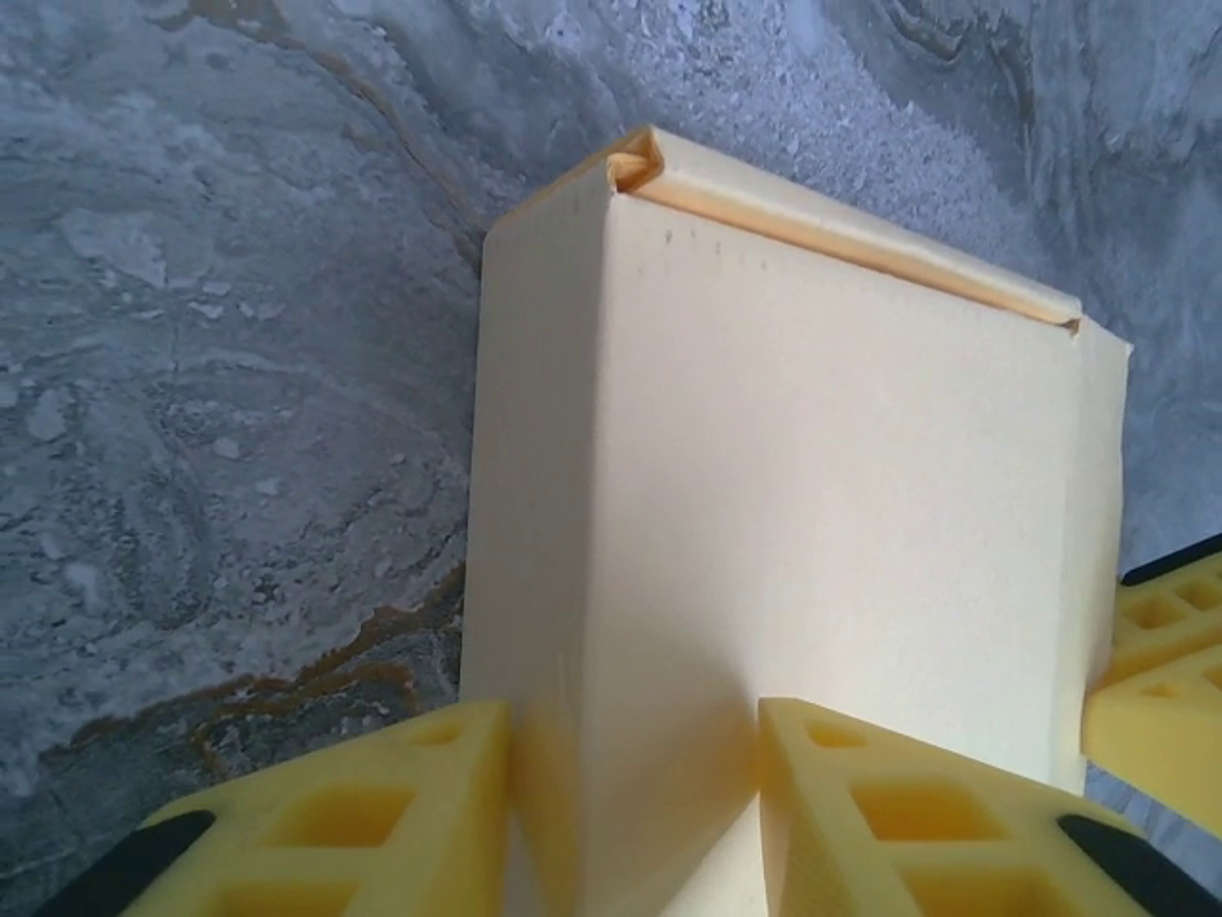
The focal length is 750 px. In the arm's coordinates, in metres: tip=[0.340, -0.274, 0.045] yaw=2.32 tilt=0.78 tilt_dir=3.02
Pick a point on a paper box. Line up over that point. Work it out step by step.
Paper box: pixel (799, 449)
Going straight down, the gripper lands at: (630, 741)
Gap right in the image ≈ 0.022 m
Gap up in the image ≈ 0.037 m
Image right, in the arm's axes = (cos(yaw), sin(yaw)) = (cos(2.32), sin(2.32)) = (-0.681, 0.732)
Image up, in the arm's axes = (-sin(yaw), cos(yaw)) = (-0.732, -0.681)
Move = gap right × image right + gap up × image up = 0.022 × (-0.681, 0.732) + 0.037 × (-0.732, -0.681) = (-0.042, -0.009) m
Goal = tip + move = (0.340, -0.274) + (-0.042, -0.009) = (0.298, -0.283) m
Length of the move = √((-0.042)² + (-0.009)²) = 0.043 m
Lined up already (within 0.02 m)? 0.043 ≥ 0.02, so no
